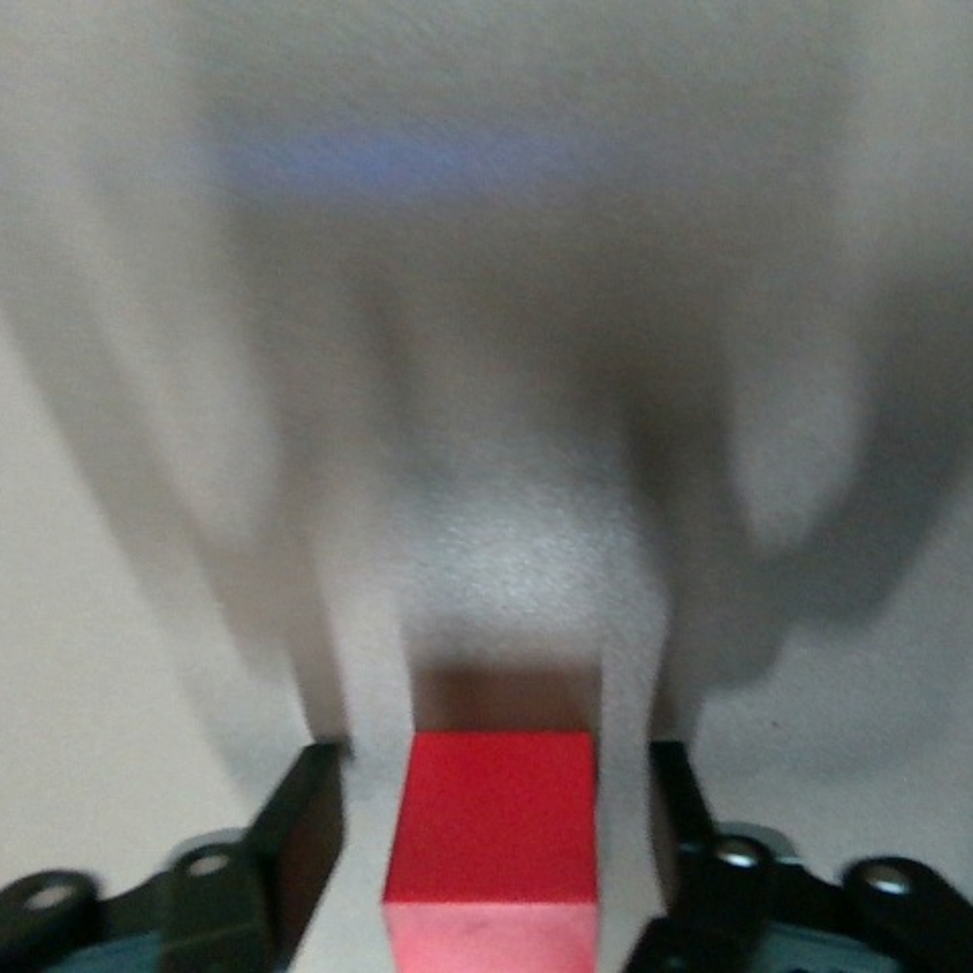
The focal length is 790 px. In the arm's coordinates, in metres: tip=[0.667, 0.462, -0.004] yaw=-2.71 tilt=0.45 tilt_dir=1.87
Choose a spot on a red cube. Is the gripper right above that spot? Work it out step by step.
Red cube: pixel (489, 892)
Where the gripper would land: (496, 764)
Gap right in the image ≈ 0.004 m
Gap up in the image ≈ 0.019 m (measured parallel to the ground, though from here the point appears below the landing spot)
Image right, in the arm's axes = (cos(yaw), sin(yaw)) = (cos(-2.71), sin(-2.71)) = (-0.908, -0.418)
Image up, in the arm's axes = (-sin(yaw), cos(yaw)) = (0.418, -0.908)
Move = gap right · image right + gap up · image up = 0.004 · (-0.908, -0.418) + 0.019 · (0.418, -0.908) = (0.004, -0.019) m
New position = tip + move = (0.667, 0.462) + (0.004, -0.019) = (0.671, 0.443) m
Length of the move = √(0.004² + (-0.019)²) = 0.019 m
Lined up (within 0.02 m)? 0.019 < 0.02, so yes
